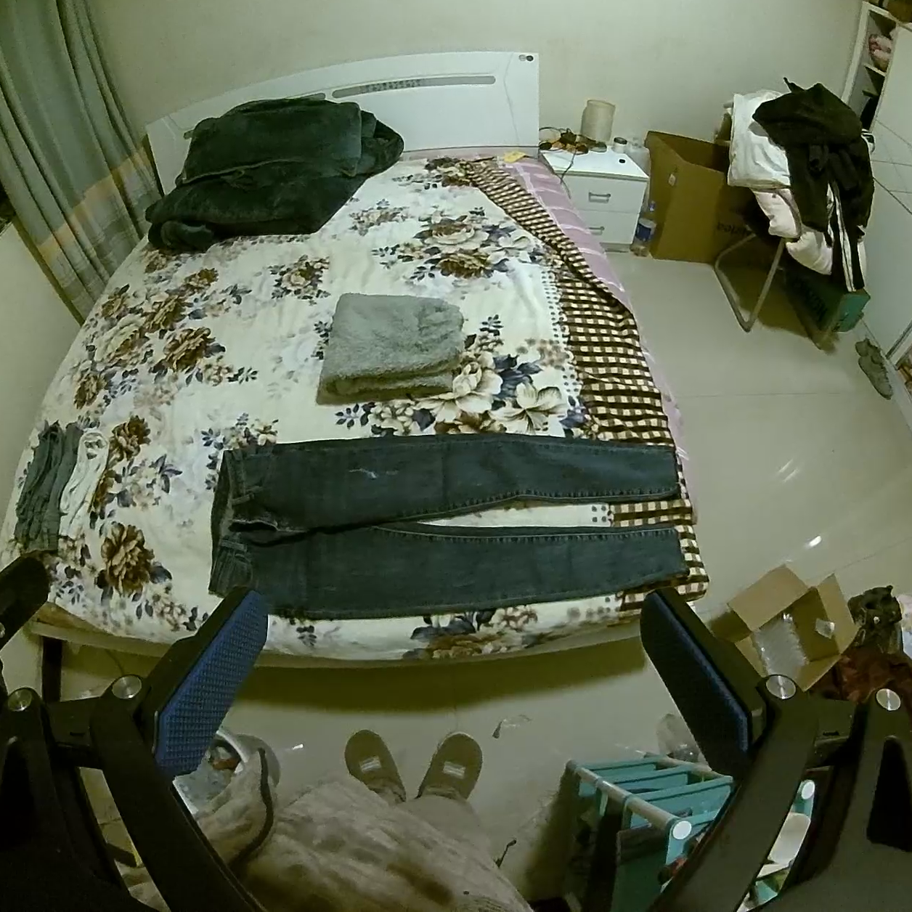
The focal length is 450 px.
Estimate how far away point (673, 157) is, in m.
1.480
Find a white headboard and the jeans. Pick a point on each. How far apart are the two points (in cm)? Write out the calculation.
White headboard: pixel (442, 100), depth ≈ 142.2 cm
Jeans: pixel (317, 526), depth ≈ 77.8 cm
Difference across the image ≈ 164.3 cm
Depth difference = 142.2 − 77.8 = 64.4 cm
Straight-line distance = √(difference across the image² + depth difference²) = √(164.3² + 64.4²) = 176.5 cm
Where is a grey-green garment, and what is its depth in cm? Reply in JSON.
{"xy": [390, 346], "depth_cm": 86.0}
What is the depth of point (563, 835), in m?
0.819
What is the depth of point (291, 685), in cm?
102.1
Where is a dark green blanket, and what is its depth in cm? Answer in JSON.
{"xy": [273, 166], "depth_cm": 119.9}
